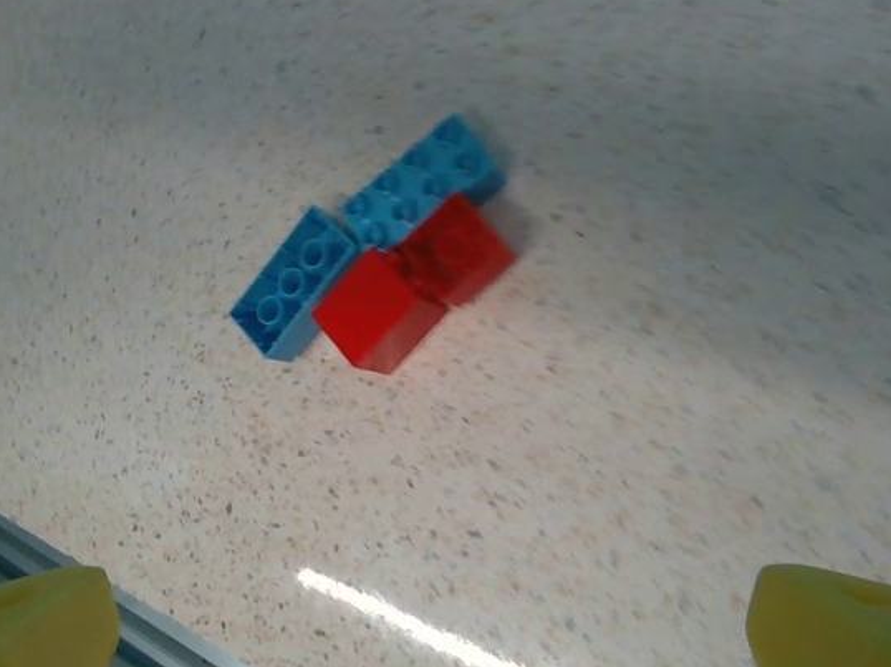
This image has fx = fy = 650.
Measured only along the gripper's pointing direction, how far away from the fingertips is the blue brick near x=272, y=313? ~20.4 cm
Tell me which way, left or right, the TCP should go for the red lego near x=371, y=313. Left
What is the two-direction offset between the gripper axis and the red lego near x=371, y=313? Left by 2.1 cm / down by 2.5 cm
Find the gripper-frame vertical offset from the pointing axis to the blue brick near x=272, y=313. Down by 4.0 cm
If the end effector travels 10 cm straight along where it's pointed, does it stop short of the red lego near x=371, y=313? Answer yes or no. Yes
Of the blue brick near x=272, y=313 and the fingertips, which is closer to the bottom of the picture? The fingertips
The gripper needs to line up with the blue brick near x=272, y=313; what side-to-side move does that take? Left by 6.9 cm
